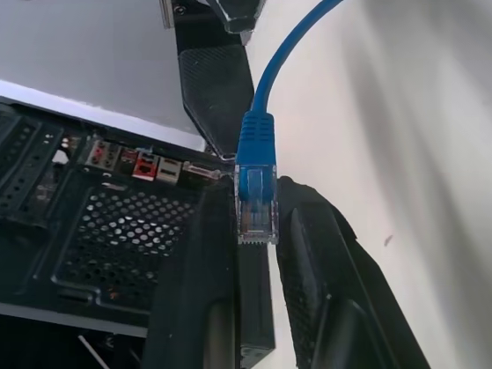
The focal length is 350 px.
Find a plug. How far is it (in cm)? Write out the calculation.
Pixel: (256, 163)
Endpoints: (253, 111), (257, 242)
Size in the image = √((257 - 253)² + (242 - 111)²) = 131 px
Actual size ≈ 3.6 cm
Depth = focal length · actual size / size in the image = 350 · 3.6 / 131 = 9.6 cm
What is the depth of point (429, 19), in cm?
17.7
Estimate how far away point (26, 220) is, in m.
0.25
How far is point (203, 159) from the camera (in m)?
0.36
